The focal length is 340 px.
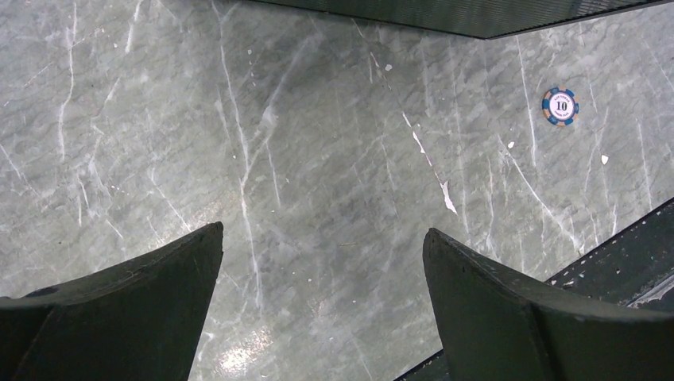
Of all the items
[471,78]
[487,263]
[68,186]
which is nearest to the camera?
[487,263]

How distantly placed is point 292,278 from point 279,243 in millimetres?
33

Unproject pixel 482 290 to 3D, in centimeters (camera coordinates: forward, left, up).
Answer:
(8.9, -3.8, -2.6)

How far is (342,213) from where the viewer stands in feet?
1.014

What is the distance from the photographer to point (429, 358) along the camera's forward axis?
0.314 m

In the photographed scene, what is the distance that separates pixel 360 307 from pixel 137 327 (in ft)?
0.796

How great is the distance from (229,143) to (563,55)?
34.7cm

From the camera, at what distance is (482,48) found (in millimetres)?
338

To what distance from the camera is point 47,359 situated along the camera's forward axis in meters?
0.060

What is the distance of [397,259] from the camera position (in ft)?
1.030

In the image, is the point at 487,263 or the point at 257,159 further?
the point at 257,159

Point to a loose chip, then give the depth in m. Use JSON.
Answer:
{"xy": [560, 105], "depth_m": 0.344}

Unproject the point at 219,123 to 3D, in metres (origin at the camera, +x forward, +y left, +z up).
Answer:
(0.298, 0.101, 0.060)

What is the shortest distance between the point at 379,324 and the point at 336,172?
0.142 meters

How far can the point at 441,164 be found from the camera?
1.067 ft

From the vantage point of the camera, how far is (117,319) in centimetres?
7.8

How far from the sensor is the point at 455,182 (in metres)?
0.326
